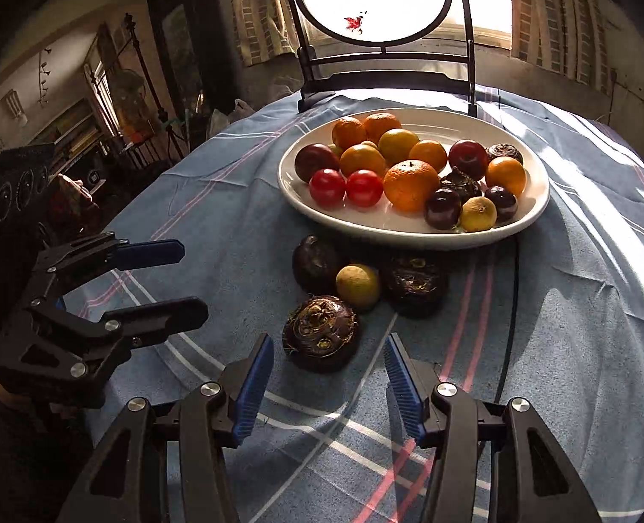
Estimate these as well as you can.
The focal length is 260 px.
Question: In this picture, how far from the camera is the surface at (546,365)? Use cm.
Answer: 9.5 cm

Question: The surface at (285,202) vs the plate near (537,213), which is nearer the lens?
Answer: the plate near (537,213)

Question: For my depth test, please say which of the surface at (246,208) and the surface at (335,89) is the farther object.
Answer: the surface at (335,89)

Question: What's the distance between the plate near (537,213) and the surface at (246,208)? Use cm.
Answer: 25.1 cm

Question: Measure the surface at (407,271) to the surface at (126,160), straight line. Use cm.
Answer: 392.0 cm

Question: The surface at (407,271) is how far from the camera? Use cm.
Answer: 14.0 cm

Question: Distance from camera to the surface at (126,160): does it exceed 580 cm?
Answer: no

